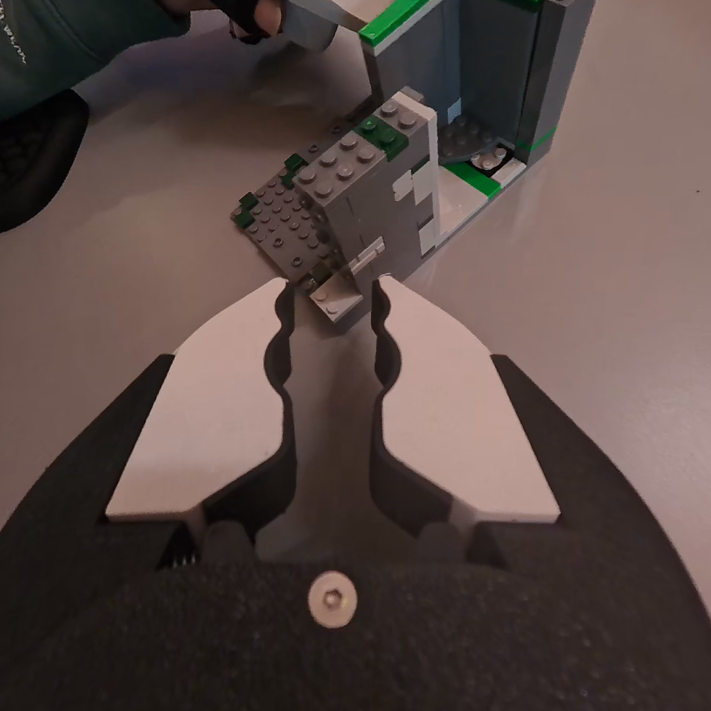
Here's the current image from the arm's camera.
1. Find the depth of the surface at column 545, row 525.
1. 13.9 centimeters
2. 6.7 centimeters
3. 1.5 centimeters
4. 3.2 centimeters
2. 6.7 centimeters
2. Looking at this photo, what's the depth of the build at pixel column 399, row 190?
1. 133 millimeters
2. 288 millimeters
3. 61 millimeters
1. 133 millimeters
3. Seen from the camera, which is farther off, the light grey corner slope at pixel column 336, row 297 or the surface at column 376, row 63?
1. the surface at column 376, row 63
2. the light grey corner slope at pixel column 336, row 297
2. the light grey corner slope at pixel column 336, row 297
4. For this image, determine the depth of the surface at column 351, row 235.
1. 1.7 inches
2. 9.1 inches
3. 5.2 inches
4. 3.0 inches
3. 5.2 inches
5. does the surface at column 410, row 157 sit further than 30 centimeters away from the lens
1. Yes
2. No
2. No
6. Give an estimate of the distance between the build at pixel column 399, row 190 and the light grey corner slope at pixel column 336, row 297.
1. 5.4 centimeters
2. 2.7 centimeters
1. 5.4 centimeters
